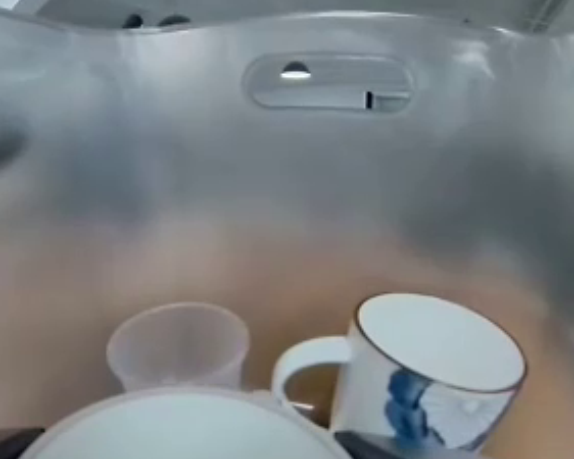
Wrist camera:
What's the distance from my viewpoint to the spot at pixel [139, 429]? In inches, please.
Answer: 2.7 in
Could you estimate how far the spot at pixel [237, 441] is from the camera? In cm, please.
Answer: 7.4 cm
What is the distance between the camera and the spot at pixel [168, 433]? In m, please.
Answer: 0.071 m
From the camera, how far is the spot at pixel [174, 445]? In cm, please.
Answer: 7.0 cm
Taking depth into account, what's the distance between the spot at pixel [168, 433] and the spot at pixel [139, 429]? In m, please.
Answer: 0.008 m
